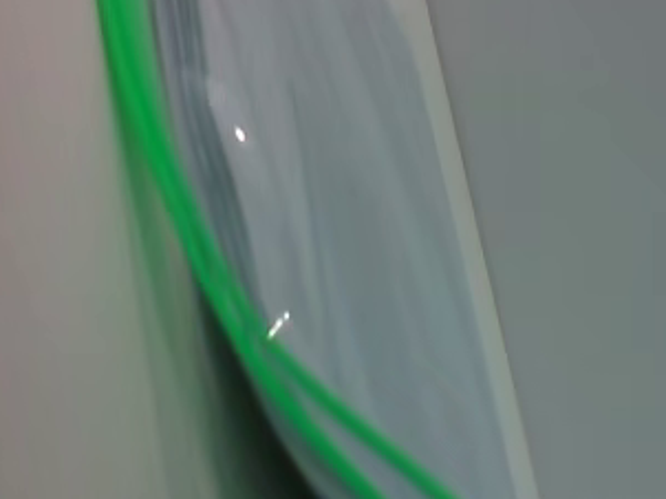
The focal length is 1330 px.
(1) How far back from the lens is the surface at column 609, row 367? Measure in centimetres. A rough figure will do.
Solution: 44 centimetres
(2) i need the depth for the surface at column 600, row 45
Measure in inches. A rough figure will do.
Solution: 19 inches
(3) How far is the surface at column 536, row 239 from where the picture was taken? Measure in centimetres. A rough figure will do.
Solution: 46 centimetres
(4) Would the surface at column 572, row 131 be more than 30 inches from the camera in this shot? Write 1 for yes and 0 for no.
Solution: 0
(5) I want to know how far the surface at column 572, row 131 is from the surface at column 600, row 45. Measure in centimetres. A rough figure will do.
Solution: 4 centimetres
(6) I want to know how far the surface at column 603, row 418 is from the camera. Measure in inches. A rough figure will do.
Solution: 17 inches
